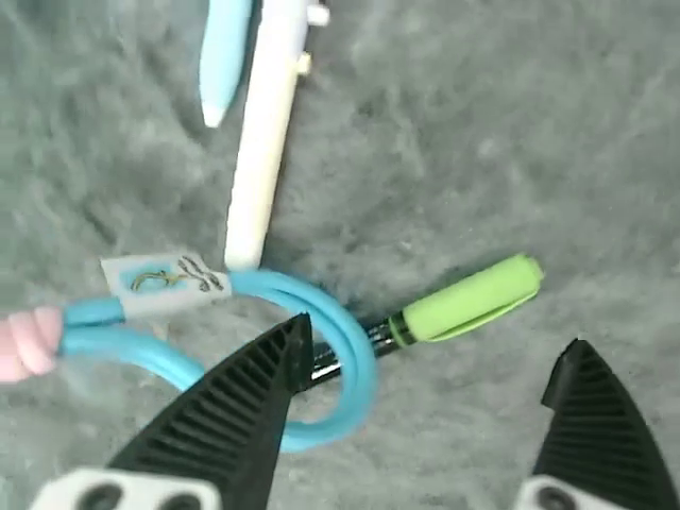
Query: How far into the scene is the green-capped pen at <468, 303>, counting from the camera (inches)? Digits only.
Result: 5.7
Query: Depth to the light blue pen at <225, 54>, please. (in inches) Digits only.
Result: 5.2
Query: I'd like to know the distance between the light blue pen at <225, 54> and the green-capped pen at <468, 303>. (in inches) Digits only.
Result: 3.9
Query: Depth of the white pen at <267, 139> from the viewer (inches)? Digits only.
Result: 5.4
Query: From where this photo was taken, how far away is the surface at <616, 423> (inches)? Digits only.
Result: 3.6
Query: What's the as-the-crow-flies distance from the surface at <625, 377> to the white pen at <267, 139> (inches)? Digits only.
Result: 5.3
Query: Taking depth into account, what's the distance between the surface at <418, 71> and the surface at <99, 406> (inches)? Digits only.
Result: 6.3
